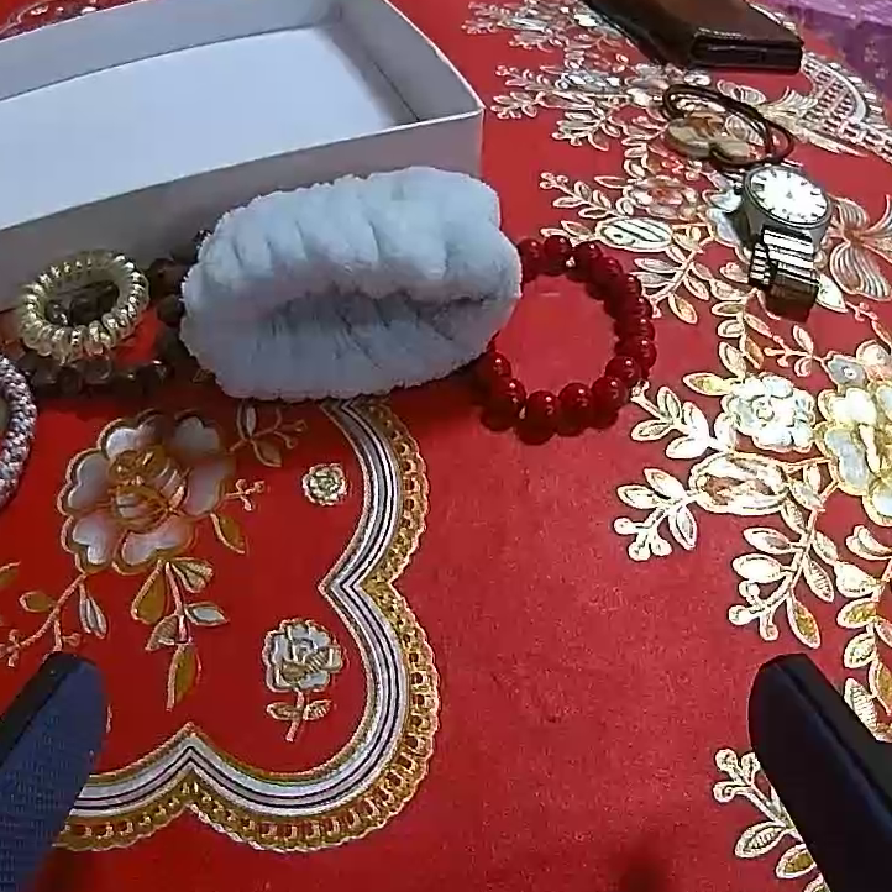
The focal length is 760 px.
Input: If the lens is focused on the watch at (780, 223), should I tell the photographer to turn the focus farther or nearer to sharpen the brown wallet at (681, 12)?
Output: farther
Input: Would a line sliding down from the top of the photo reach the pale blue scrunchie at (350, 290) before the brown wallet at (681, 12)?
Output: no
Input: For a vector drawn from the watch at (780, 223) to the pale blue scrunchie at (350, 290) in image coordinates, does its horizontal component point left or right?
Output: left
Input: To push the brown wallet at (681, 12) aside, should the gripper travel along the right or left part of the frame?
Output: right
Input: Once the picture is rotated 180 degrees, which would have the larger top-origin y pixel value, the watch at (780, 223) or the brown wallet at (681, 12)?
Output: the brown wallet
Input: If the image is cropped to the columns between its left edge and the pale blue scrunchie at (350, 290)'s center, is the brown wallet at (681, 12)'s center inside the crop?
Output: no
